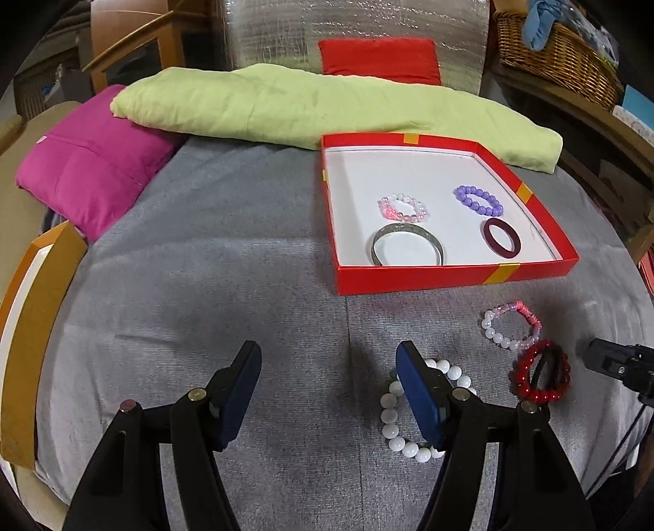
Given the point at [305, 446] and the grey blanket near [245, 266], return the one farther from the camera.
The grey blanket near [245, 266]
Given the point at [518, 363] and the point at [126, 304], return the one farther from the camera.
The point at [126, 304]
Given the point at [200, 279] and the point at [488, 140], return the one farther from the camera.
The point at [488, 140]
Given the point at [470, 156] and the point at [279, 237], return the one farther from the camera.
The point at [470, 156]
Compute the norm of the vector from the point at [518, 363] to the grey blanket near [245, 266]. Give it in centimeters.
Roughly 23 centimetres
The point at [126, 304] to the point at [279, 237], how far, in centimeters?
Roughly 17 centimetres
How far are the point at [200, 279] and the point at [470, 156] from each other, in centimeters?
Roughly 43 centimetres
